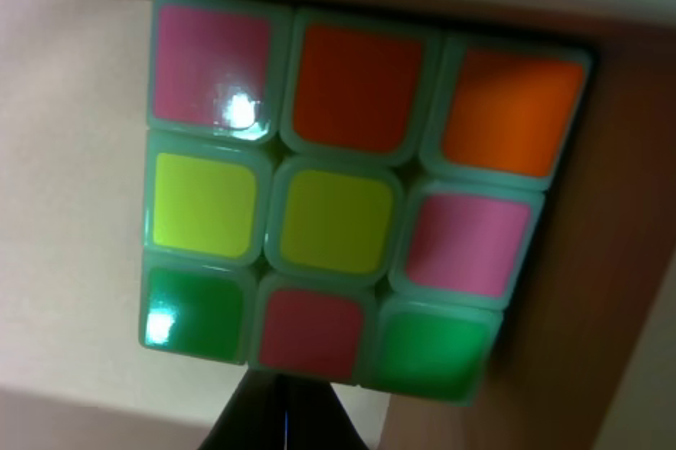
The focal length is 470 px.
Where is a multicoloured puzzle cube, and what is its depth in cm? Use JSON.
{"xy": [358, 137], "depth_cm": 6.1}
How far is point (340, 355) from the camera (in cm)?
7.2
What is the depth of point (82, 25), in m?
0.12
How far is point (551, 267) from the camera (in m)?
0.06
